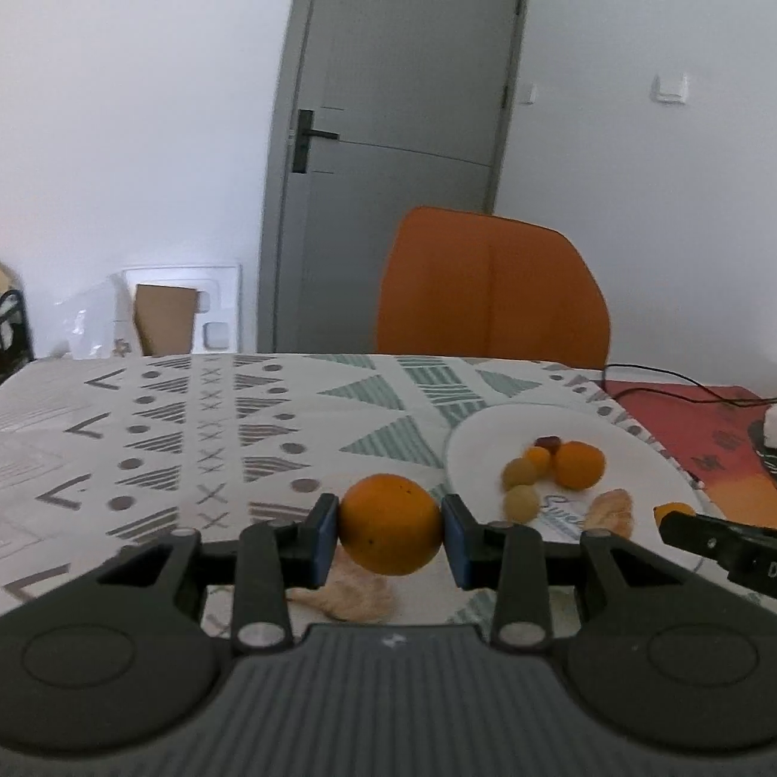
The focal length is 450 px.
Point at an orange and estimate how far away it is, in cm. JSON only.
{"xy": [388, 522], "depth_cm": 12.7}
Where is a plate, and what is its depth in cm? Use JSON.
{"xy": [494, 435], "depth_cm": 34.6}
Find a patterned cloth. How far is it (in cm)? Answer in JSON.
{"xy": [83, 459], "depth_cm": 27.6}
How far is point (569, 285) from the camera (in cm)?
79.6
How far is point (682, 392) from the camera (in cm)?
58.4
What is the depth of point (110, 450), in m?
0.293
